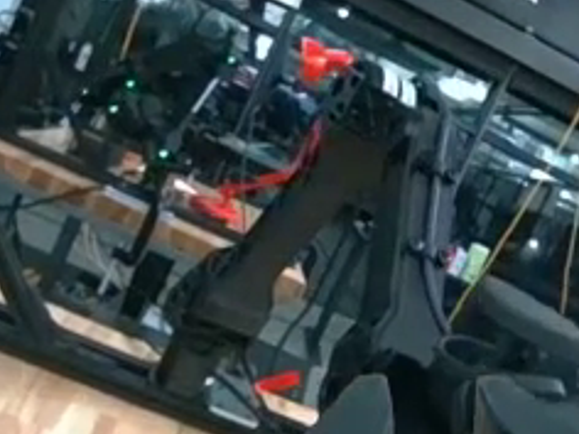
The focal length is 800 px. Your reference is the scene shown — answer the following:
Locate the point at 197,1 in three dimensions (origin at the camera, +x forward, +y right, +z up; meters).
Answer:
(4.243, -0.453, 1.097)

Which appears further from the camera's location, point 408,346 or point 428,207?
point 428,207

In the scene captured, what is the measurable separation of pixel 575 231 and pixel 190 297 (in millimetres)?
4067

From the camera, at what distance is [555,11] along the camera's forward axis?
4.41 metres

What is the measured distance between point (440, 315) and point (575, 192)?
4265mm

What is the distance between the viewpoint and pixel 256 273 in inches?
28.65

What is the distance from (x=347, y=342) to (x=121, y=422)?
0.32 metres

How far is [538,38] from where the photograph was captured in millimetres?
4414

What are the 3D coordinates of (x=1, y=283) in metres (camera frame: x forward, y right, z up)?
(0.769, -0.264, -0.063)

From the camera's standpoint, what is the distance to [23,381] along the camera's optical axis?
2.360 ft

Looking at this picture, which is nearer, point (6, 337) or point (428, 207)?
point (428, 207)

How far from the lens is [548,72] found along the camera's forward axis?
441.7 centimetres

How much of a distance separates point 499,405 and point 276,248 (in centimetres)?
61.4

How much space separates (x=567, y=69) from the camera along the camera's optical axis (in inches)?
174.15

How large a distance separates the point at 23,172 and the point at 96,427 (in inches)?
44.31

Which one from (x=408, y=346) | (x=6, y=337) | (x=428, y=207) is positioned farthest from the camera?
(x=6, y=337)

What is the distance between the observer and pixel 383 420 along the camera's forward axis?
0.09 metres

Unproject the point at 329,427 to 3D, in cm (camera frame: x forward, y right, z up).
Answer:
(8.3, 0.4, -2.2)

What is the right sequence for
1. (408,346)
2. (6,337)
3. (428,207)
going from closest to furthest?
(408,346), (428,207), (6,337)

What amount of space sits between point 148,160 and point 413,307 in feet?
5.10

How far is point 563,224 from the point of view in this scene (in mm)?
4449

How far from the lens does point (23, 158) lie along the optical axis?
5.738 feet
